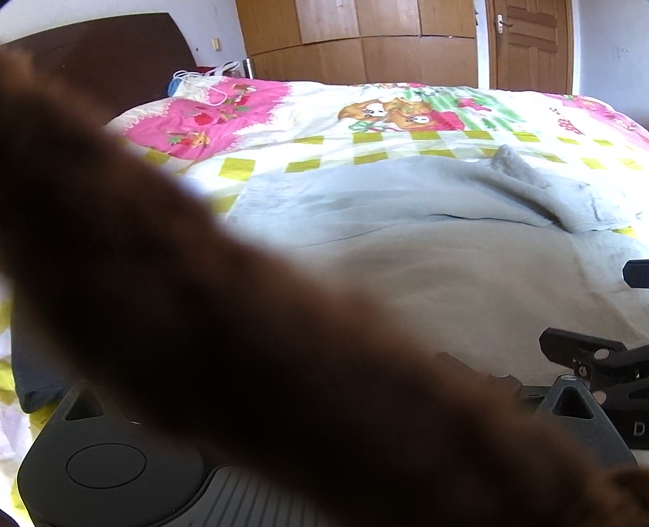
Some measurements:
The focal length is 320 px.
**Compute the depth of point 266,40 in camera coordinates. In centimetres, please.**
192.6 centimetres.

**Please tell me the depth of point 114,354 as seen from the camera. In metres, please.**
0.075 metres.

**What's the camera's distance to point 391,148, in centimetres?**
52.9 centimetres.

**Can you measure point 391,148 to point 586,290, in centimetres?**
40.2 centimetres.

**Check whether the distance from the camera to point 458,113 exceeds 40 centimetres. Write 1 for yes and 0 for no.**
1

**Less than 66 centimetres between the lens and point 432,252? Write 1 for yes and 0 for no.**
1

